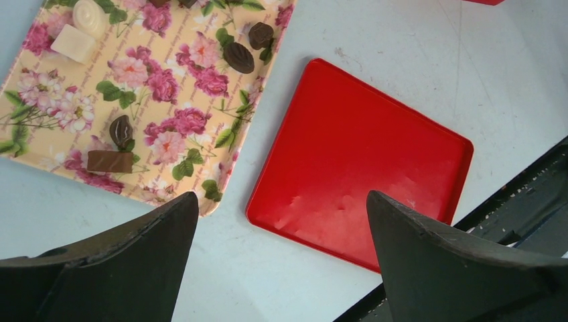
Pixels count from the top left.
Relative to the chocolate at <109, 161>, which way, right or left in the camera view, is the gripper's sideways misalignment? Right
If I widen the canvas only on the side where the chocolate at <109, 161> lies relative to the gripper, do I extend the right or left edge? Left
To hide the part of the flowered tray at <181, 87>, which half of the photo should you cover, the left or right? Left
Viewed in portrait after a clockwise quarter-turn, does the flowered tray at <181, 87> lie toward the top or bottom? Top
